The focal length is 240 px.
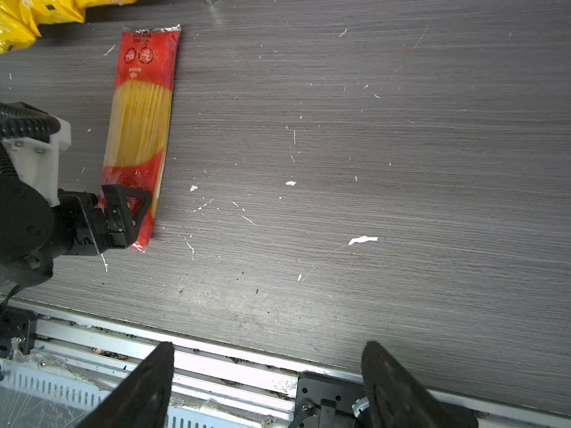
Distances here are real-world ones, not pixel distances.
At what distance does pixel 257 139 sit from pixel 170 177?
0.136 meters

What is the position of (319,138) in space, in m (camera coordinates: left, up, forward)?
(-0.042, 0.090, 0.312)

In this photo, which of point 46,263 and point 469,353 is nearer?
point 46,263

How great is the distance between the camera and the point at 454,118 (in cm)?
29.2

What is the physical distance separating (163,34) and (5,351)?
1.685 ft

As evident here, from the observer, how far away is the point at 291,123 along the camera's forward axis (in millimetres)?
317

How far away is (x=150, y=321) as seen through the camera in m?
0.338

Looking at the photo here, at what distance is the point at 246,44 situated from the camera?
0.326 metres

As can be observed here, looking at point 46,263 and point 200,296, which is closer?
point 46,263

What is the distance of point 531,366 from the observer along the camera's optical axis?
278mm

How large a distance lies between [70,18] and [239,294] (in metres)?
0.382

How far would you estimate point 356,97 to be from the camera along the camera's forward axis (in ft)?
1.006

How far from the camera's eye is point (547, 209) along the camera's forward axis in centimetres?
27.9

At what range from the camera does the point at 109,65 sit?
35.4cm

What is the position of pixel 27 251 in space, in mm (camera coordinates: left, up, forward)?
(210, -28, 185)

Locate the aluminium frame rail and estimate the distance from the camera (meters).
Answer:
(202, 356), 0.327 meters

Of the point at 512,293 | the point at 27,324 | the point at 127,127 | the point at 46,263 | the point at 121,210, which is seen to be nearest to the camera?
the point at 46,263

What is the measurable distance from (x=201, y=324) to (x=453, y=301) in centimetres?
32.0
